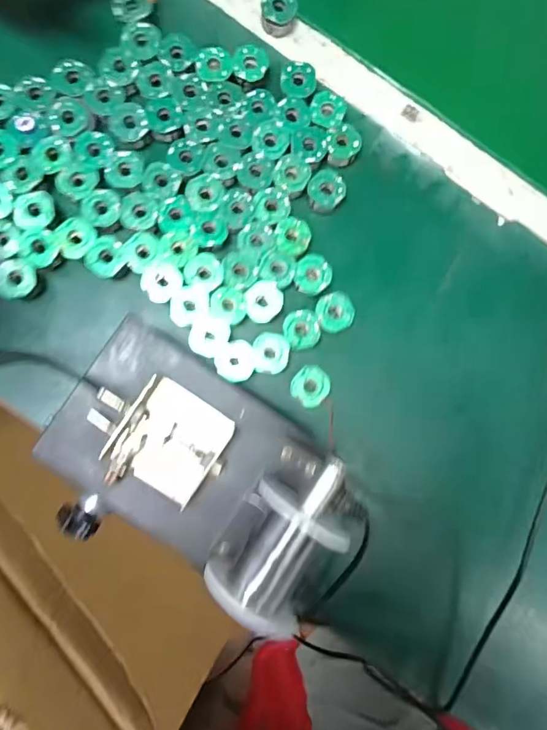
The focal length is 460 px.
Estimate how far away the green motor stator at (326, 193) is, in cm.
40.1
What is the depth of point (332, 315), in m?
0.386
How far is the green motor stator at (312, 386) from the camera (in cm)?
38.9
